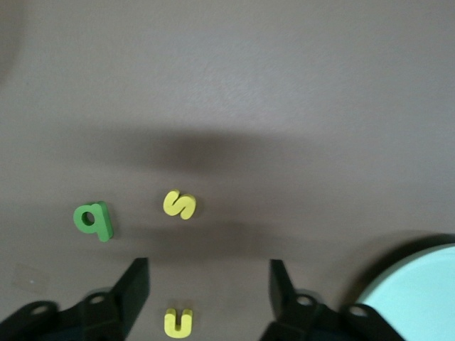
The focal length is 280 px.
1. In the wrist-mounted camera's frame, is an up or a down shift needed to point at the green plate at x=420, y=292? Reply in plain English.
From the wrist cam's viewpoint, getting the tool on the green plate at x=420, y=292 means going down.
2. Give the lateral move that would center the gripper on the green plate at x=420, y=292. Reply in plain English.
I need to move sideways to line up with the green plate at x=420, y=292, and the move is 177 millimeters right.
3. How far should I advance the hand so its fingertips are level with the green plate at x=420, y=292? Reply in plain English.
The fingertips would draw even with the green plate at x=420, y=292 after a forward move of 64 millimeters.
